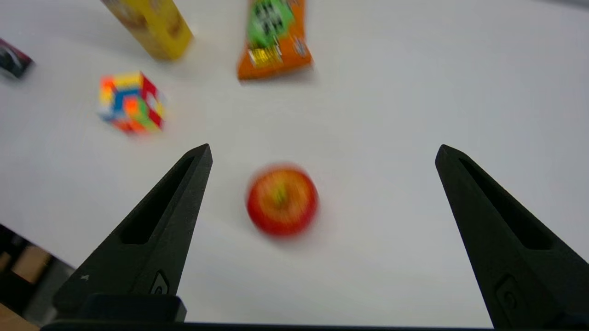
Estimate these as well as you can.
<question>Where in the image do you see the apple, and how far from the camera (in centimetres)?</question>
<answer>(282,199), 31.1 centimeters</answer>
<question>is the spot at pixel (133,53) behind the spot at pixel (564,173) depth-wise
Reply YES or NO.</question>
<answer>YES</answer>
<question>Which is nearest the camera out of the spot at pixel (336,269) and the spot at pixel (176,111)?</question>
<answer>The spot at pixel (336,269) is nearer.</answer>
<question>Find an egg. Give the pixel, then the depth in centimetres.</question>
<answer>This image doesn't seem to have an egg in it.</answer>
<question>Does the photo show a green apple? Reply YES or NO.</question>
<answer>NO</answer>
